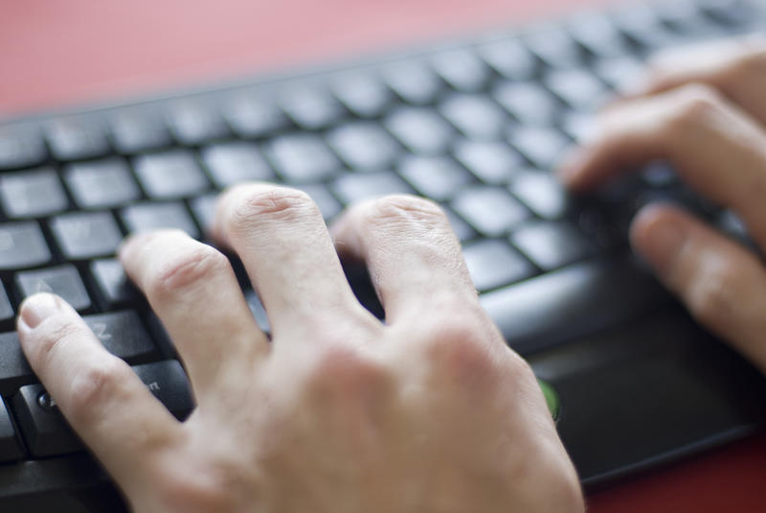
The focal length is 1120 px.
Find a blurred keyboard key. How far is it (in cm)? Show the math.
Location: (551, 244)
Opposite edges: (510, 238), (595, 249)
Size in the image = √((595 − 510)² + (249 − 238)²) = 86 px
Actual size ≈ 1.9 cm
Distance from the camera = focal length × actual size / size in the image = 1120 × 1.9 / 86 = 24.7 cm
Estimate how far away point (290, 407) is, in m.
0.195
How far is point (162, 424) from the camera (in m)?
0.198
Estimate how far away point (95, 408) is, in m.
0.197
